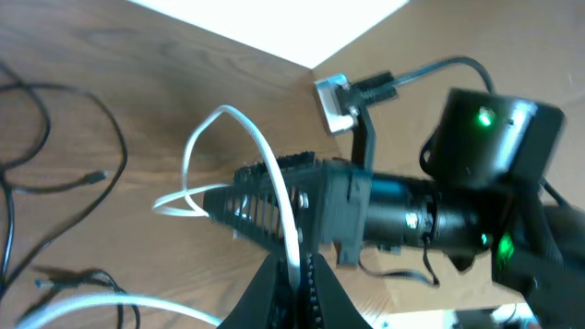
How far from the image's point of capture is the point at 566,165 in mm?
628

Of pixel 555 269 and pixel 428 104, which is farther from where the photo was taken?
pixel 428 104

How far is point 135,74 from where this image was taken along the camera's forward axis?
499mm

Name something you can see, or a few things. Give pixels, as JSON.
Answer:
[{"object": "white cord", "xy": [224, 109]}]

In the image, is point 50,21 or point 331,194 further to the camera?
point 50,21

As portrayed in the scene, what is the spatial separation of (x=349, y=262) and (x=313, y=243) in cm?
3.6

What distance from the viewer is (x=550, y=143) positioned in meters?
0.183

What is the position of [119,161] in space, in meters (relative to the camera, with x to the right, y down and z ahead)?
(-0.248, -0.005, 0.430)

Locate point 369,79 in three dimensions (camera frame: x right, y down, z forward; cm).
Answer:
(5.6, -6.1, 21.6)

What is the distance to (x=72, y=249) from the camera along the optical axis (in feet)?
1.155

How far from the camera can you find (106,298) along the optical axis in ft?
1.182

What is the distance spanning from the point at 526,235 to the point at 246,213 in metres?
0.176

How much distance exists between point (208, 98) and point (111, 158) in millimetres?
241

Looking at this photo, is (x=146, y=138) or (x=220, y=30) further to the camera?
(x=220, y=30)

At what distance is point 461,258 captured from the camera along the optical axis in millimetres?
233

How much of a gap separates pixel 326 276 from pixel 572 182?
0.803m

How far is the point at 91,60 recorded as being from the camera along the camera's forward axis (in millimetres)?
451

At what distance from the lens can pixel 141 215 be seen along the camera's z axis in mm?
426
